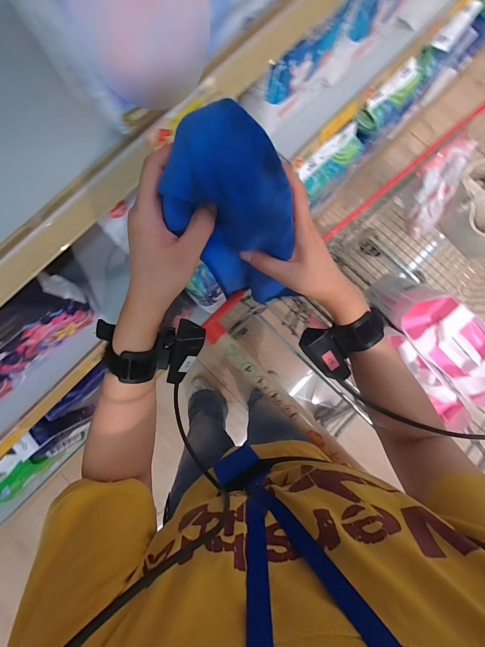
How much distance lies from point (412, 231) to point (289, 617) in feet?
3.135

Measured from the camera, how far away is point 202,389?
1385 millimetres

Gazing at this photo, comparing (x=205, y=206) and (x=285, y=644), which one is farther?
(x=205, y=206)

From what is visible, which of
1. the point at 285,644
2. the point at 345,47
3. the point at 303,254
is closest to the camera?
the point at 285,644

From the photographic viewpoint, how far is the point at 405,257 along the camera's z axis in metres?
0.968

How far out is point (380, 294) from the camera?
0.780 meters

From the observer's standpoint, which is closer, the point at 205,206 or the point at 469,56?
the point at 205,206

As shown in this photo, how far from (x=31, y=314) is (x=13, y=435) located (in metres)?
0.448

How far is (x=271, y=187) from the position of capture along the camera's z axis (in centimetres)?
23.4

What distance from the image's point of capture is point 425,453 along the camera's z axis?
1.133 ft

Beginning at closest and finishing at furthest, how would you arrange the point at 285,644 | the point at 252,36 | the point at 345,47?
1. the point at 285,644
2. the point at 252,36
3. the point at 345,47

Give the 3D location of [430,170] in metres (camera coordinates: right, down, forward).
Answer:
(0.493, -0.402, 0.781)

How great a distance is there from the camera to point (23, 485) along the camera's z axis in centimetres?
104.8

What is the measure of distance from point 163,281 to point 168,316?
0.806 m

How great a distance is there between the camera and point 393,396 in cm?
35.0

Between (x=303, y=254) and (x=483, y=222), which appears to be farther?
(x=483, y=222)

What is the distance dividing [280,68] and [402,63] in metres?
0.526

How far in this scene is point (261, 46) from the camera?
391 mm

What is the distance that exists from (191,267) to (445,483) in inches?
11.26

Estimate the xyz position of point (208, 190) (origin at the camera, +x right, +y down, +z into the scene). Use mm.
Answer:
(-24, -96, 216)

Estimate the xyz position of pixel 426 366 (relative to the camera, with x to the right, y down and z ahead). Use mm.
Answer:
(348, 78, 582)

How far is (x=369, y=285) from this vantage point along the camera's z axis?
0.980 metres

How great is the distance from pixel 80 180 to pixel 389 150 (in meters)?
1.539
